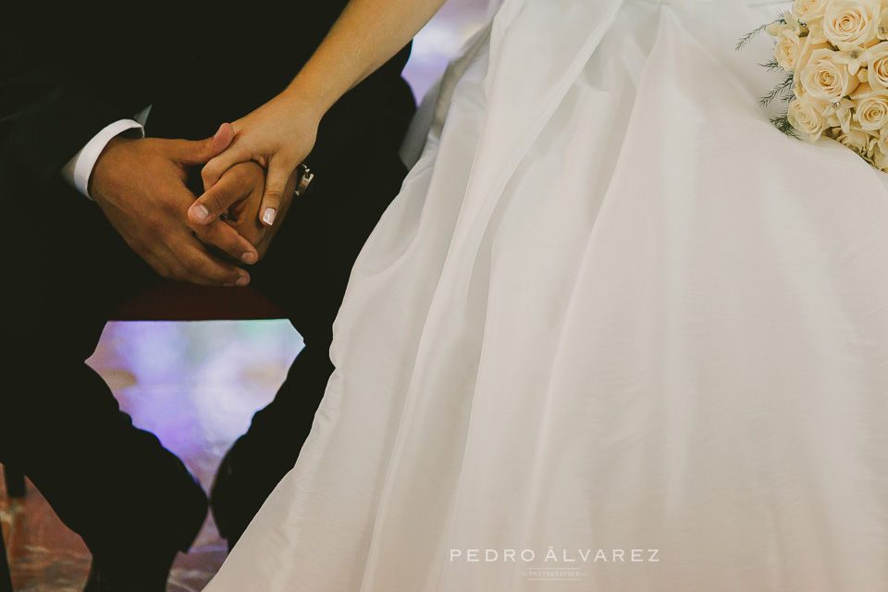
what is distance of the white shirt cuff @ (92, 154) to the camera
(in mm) 947
